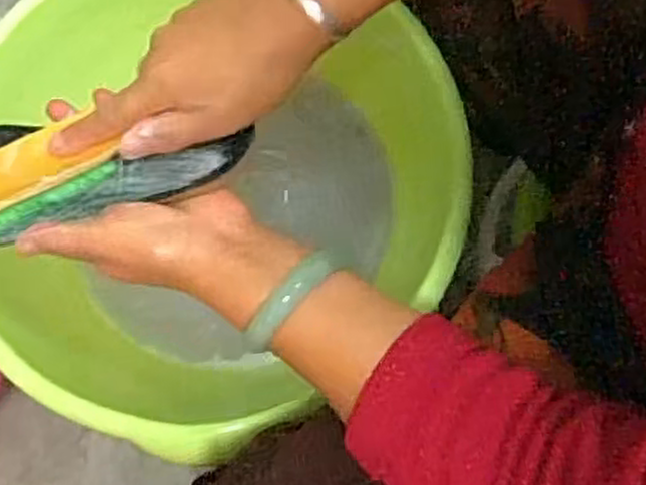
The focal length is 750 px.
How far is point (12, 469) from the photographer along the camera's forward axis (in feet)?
2.585

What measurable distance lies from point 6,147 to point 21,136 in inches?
0.60

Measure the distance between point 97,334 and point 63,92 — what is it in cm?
19.1

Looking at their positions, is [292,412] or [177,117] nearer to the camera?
[177,117]

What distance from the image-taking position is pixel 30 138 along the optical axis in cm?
42.1

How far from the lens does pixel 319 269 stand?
38.2cm

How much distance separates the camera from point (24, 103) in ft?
1.931

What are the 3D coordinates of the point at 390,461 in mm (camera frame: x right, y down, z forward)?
(30, 97, 344)

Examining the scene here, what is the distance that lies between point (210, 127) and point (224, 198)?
38 mm

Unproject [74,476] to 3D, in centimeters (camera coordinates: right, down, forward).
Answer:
(-24.3, 22.8, 78.1)

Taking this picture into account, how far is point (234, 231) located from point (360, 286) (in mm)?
70

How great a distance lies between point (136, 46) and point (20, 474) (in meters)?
0.450

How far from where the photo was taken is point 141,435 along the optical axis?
47.6 cm

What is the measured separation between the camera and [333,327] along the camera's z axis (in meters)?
0.368

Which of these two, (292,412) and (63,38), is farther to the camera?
(63,38)

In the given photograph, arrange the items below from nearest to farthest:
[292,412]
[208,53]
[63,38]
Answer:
[208,53]
[292,412]
[63,38]

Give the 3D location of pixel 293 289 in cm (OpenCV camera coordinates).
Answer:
(-1.4, 2.2, 37.9)

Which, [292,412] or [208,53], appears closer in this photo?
[208,53]

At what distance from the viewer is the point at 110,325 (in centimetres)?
60.3

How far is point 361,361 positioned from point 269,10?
7.01 inches

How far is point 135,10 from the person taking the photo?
583 mm

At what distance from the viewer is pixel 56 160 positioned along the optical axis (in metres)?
0.416

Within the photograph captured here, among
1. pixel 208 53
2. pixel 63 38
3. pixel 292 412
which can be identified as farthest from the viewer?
pixel 63 38
